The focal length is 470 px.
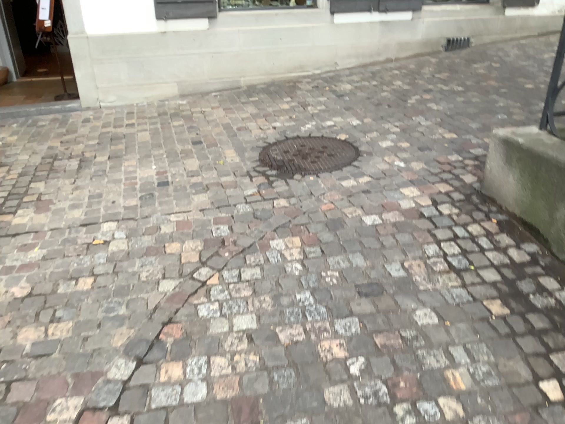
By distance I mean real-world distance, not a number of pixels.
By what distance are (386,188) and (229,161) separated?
114 centimetres

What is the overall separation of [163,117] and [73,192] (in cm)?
161

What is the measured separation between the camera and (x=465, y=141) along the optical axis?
3504 mm

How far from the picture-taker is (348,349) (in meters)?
1.79

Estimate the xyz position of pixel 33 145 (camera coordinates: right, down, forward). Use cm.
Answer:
(-205, -56, 391)

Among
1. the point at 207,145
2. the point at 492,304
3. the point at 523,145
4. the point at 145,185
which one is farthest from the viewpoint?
the point at 207,145

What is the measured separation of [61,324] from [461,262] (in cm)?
183

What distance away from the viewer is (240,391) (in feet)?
5.38

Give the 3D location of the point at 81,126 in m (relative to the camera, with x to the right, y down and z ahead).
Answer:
(-1.81, -0.80, 4.32)

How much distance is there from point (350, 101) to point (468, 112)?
1080mm

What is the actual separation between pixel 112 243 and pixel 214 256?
1.89 ft

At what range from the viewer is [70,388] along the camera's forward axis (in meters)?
1.65

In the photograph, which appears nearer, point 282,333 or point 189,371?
point 189,371

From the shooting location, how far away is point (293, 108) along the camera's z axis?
175 inches

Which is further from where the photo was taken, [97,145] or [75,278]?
[97,145]

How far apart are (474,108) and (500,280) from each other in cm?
235

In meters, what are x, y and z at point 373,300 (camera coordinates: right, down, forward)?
(0.41, 0.38, 2.03)

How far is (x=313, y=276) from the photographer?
2.19 metres

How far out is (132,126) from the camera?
4238 mm

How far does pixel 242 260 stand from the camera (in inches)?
90.9

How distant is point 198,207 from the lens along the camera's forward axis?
2773 millimetres

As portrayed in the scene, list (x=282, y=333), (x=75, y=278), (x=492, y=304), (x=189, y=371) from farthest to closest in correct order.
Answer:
(x=75, y=278), (x=492, y=304), (x=282, y=333), (x=189, y=371)

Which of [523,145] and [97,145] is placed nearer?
[523,145]
